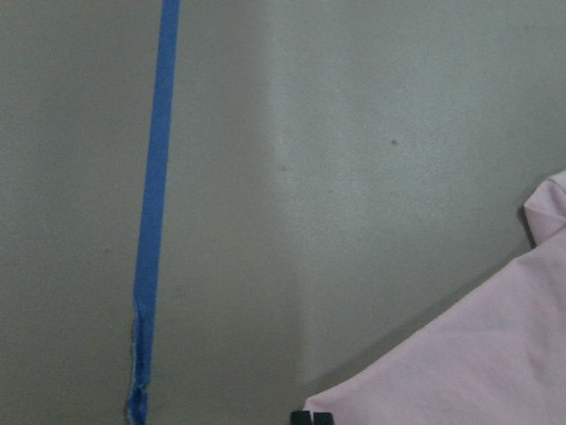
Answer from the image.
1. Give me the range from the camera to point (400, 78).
Roughly 23.3 cm from the viewpoint.
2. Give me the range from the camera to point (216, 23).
Roughly 23.4 cm from the viewpoint.
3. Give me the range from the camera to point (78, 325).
Roughly 17.5 cm from the viewpoint.
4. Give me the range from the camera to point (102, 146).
Roughly 20.3 cm from the viewpoint.
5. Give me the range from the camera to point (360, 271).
Roughly 19.4 cm from the viewpoint.
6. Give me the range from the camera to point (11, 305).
Roughly 17.5 cm from the viewpoint.
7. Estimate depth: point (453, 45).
Around 24.5 cm.
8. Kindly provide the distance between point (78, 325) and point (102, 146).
Close to 8.6 cm.
